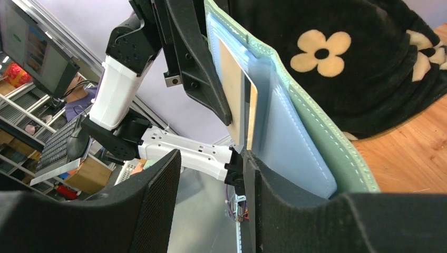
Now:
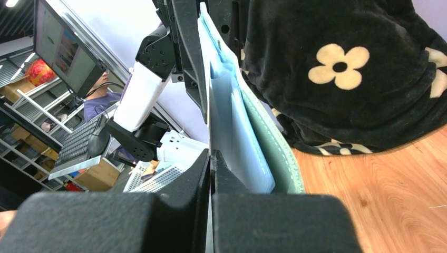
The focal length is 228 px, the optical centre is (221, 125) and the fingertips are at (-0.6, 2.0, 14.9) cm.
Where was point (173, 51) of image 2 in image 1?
[148, 45]
